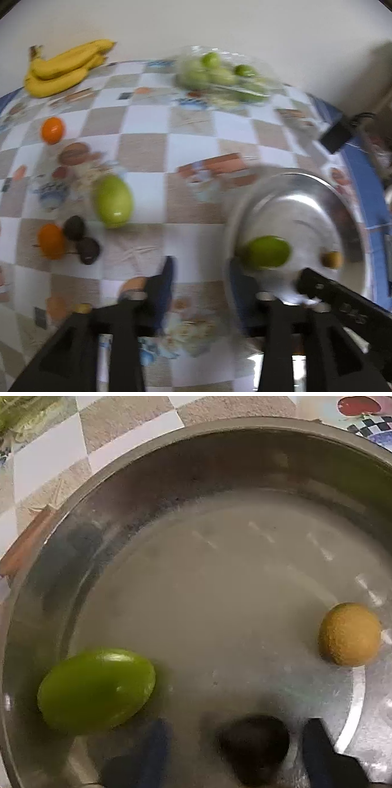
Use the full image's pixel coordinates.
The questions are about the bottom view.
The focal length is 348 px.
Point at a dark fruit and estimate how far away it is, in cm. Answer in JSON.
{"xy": [256, 751], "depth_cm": 12.2}
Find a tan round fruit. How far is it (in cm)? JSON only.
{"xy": [349, 635], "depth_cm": 12.5}
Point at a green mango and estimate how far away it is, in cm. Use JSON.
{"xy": [96, 689], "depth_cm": 13.6}
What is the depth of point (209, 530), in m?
0.166
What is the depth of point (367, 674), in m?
0.142
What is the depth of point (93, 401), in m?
0.211
